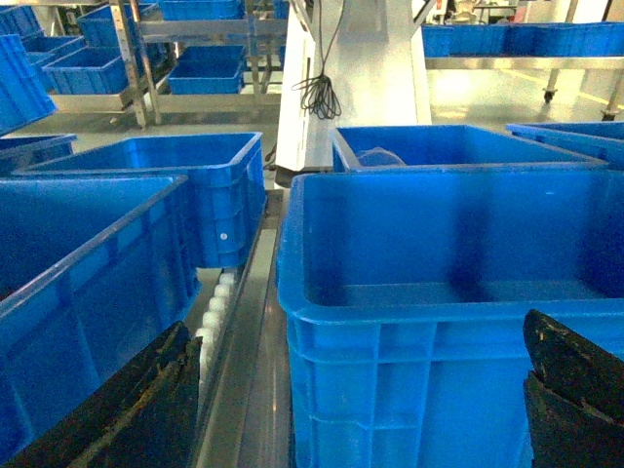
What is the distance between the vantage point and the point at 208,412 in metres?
0.409

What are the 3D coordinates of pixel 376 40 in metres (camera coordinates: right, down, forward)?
(0.158, -0.584, 1.128)

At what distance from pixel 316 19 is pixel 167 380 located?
1.212 metres

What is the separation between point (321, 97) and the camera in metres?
1.148

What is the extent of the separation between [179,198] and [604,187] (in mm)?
541

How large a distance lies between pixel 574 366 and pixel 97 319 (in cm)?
32.3

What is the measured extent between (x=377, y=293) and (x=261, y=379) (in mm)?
212

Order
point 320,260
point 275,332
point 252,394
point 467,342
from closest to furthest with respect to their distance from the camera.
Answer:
point 467,342 < point 252,394 < point 275,332 < point 320,260

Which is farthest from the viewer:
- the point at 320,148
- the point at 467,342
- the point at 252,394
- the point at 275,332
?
the point at 320,148

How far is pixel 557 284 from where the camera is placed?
54.9 centimetres

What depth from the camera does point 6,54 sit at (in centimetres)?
80.3

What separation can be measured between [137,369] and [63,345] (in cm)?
23.8

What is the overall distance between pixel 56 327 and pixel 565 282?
1.954 feet

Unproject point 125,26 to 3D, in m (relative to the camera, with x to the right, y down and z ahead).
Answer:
(-0.995, -1.100, 1.982)

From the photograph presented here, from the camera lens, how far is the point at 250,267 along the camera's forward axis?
66.1 centimetres

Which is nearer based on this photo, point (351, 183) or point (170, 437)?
point (170, 437)

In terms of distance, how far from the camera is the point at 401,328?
200 mm

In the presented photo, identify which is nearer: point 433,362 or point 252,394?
point 433,362

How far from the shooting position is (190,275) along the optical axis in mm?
523

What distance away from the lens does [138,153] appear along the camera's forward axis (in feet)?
3.001

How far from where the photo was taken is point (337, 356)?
0.204 meters

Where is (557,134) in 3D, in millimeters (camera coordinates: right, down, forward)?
(460, -214, 767)

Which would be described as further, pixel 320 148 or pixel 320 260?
pixel 320 148
